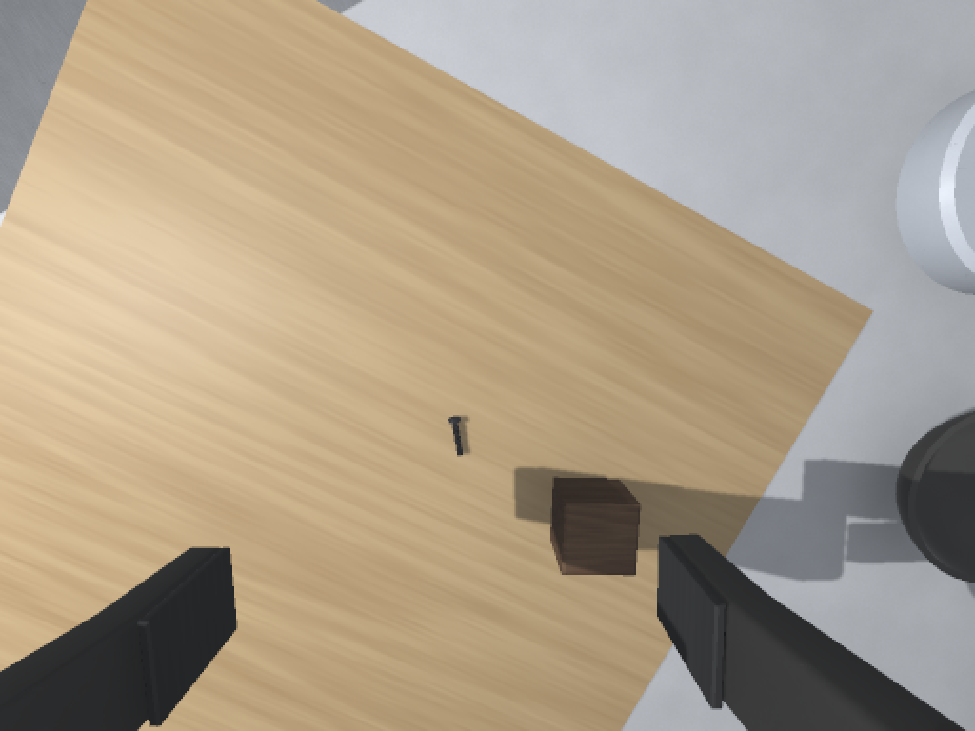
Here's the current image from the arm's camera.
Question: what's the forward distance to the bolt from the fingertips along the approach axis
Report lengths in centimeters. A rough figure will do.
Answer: 9

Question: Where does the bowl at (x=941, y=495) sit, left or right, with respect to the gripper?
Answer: right

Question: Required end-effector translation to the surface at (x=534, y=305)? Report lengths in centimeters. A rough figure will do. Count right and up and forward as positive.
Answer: [3, 7, 9]

